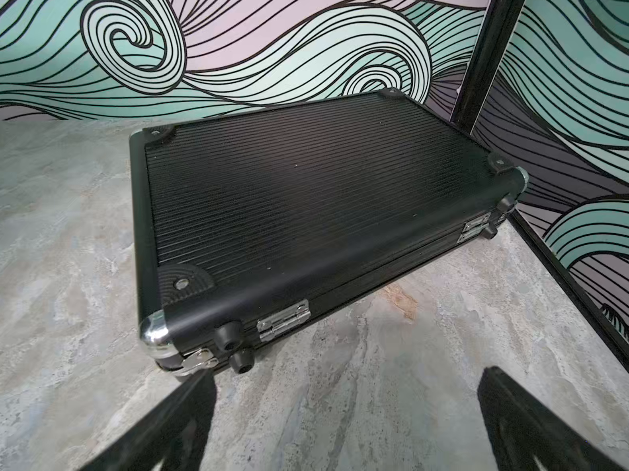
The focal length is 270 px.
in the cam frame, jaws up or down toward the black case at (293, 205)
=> Up.
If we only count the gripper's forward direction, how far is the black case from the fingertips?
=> 116 millimeters.
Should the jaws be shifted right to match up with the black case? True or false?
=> False.
